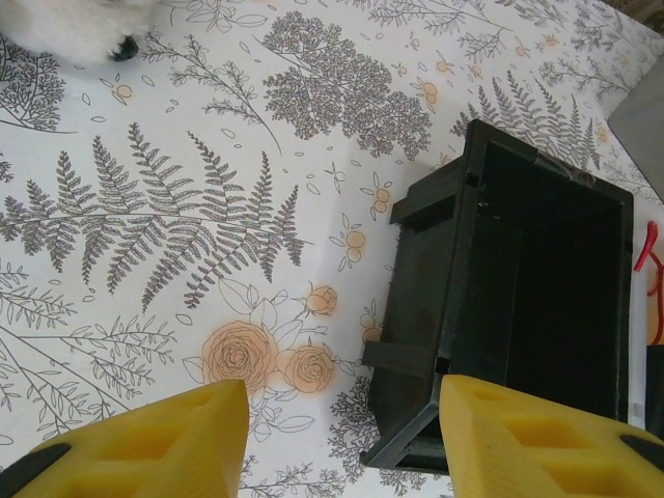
Q1. the spot at pixel x=645, y=320 or the black bin located at x=421, y=289 nearer to camera
A. the spot at pixel x=645, y=320 B. the black bin located at x=421, y=289
A1. B

Q2. I'm checking: the spot at pixel x=450, y=171 further than 9 cm from the camera?
A. No B. Yes
A2. B

Q3. Estimate the real-world distance between the spot at pixel x=518, y=87 and the black bin located at x=421, y=289.
A. 13.1 cm B. 22.5 cm
A3. B

Q4. For this photo, is the spot at pixel x=412, y=61 or the spot at pixel x=603, y=405 closer to the camera?
A. the spot at pixel x=603, y=405 B. the spot at pixel x=412, y=61
A4. A

Q5. Could you check if the spot at pixel x=374, y=204 is closer to the camera than 50 cm?
A. Yes B. No
A5. A

Q6. How far off is the spot at pixel x=412, y=61 from the spot at pixel x=374, y=204?
A. 7.9 cm B. 11.9 cm
A6. B

Q7. What's the distance from my viewpoint to the spot at pixel x=518, y=87?
A. 216.2 cm B. 115.9 cm C. 33.3 cm D. 62.1 cm
A7. C

